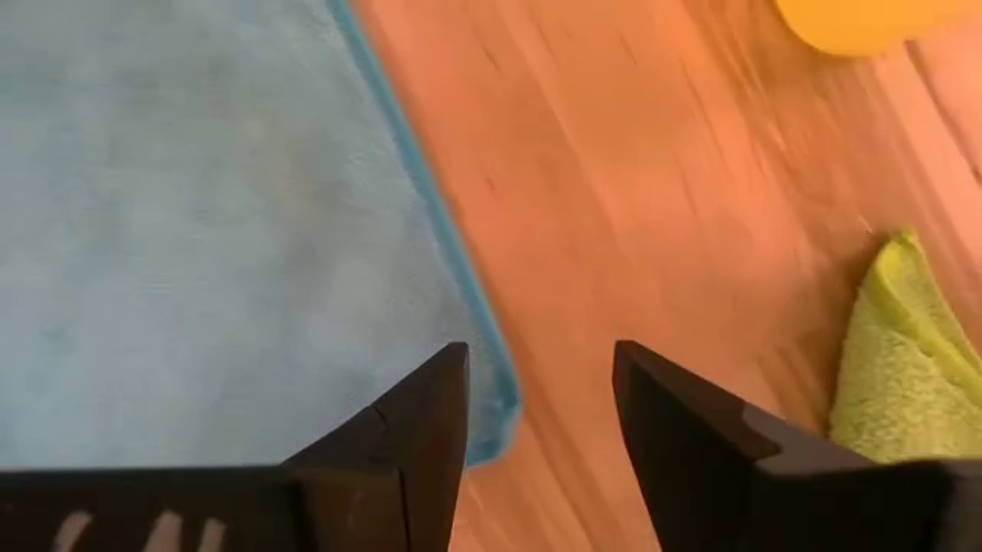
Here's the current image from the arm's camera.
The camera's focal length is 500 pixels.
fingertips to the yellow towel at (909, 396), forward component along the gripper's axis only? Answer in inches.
0.4 in
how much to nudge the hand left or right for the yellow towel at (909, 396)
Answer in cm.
Right: 9.2 cm
